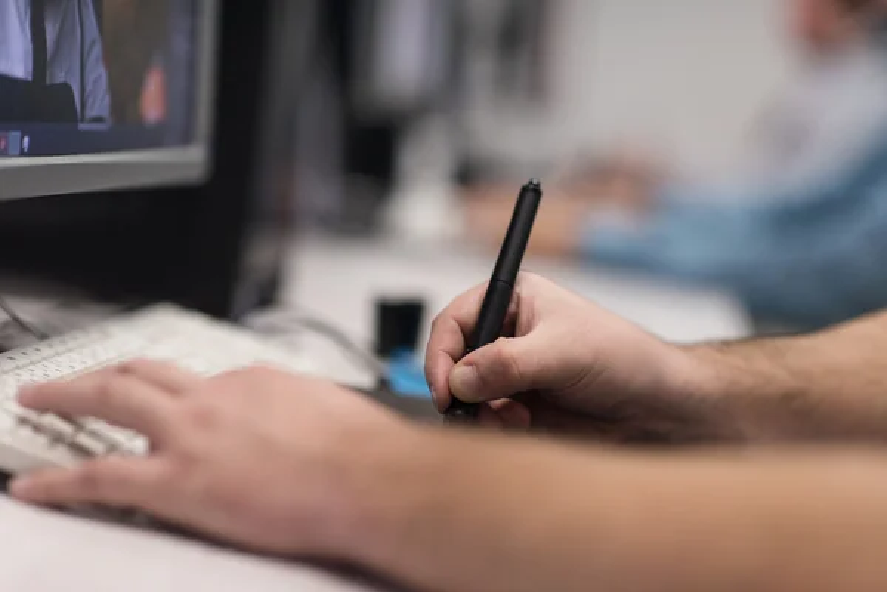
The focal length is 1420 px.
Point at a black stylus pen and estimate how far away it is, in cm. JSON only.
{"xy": [503, 283], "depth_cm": 75.6}
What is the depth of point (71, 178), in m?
0.750
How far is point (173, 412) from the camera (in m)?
0.591
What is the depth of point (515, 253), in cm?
76.8
